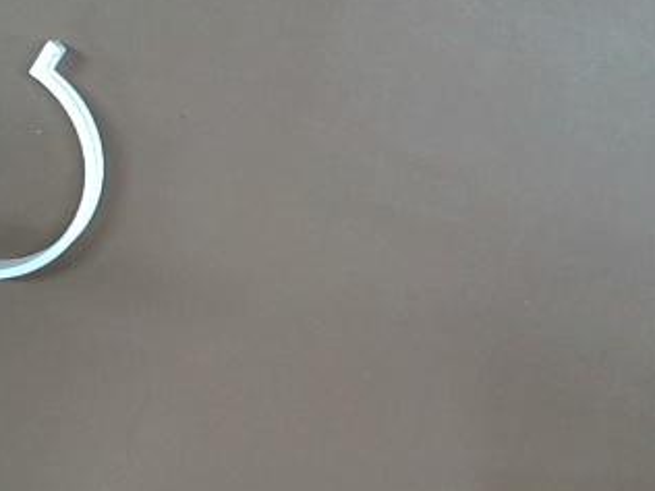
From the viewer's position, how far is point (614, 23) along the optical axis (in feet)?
1.823

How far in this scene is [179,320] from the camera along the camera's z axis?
59.0cm

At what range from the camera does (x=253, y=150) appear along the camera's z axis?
562 mm

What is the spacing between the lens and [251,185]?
0.569 m

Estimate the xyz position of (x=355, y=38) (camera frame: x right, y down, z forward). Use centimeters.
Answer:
(1.8, -14.0, 54.8)

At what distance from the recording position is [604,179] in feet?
1.909

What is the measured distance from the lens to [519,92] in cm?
56.3

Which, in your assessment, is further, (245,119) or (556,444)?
(556,444)

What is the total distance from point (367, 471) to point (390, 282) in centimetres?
15.5

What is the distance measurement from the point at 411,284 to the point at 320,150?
120mm

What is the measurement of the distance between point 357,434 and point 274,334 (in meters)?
0.104

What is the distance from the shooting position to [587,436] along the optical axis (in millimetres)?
630

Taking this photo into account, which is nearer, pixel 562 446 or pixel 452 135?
pixel 452 135

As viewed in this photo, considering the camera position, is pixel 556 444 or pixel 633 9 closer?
pixel 633 9

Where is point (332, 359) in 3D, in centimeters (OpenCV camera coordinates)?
(0.3, 8.6, 60.4)

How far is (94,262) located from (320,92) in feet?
0.665

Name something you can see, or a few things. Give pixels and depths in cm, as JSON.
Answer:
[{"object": "white curved strip", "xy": [92, 170], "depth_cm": 54.7}]

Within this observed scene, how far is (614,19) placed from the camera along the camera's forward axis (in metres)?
0.555
